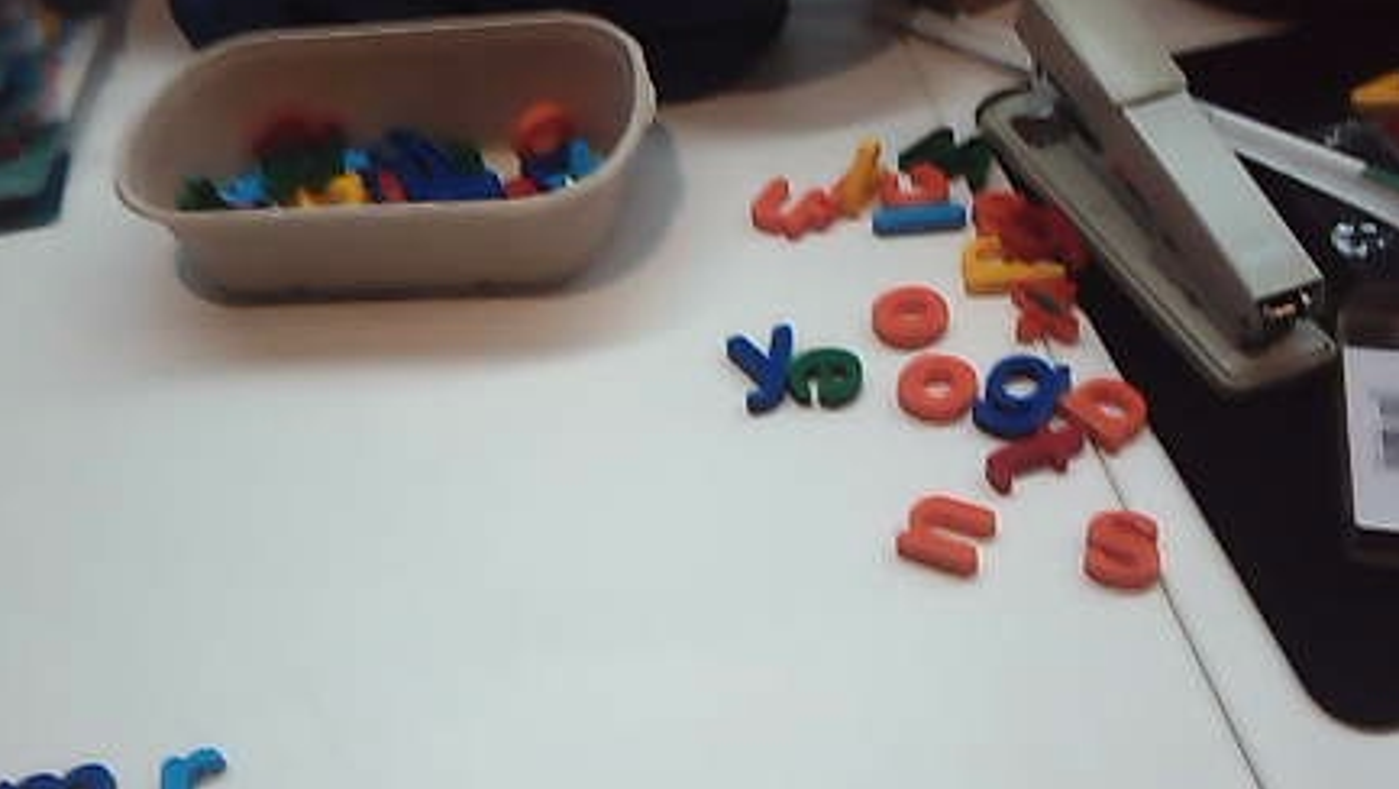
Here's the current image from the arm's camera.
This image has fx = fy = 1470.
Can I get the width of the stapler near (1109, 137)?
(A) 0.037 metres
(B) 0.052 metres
B
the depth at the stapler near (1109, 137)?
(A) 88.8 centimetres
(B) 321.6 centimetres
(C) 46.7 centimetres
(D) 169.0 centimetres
C
